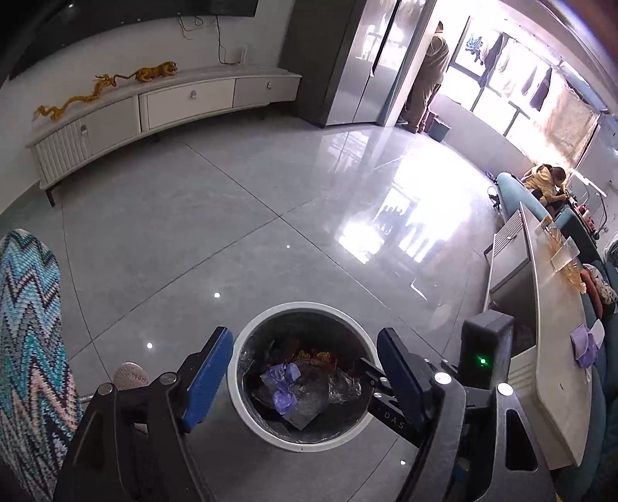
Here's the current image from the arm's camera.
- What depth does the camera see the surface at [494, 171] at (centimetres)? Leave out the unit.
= 242.9
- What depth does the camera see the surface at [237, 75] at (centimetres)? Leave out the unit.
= 103.8
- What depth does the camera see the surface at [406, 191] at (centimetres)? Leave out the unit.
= 129.1
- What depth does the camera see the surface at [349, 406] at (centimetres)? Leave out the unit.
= 37.1
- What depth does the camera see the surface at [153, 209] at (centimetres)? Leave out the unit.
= 77.8
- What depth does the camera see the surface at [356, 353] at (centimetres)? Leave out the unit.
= 40.1
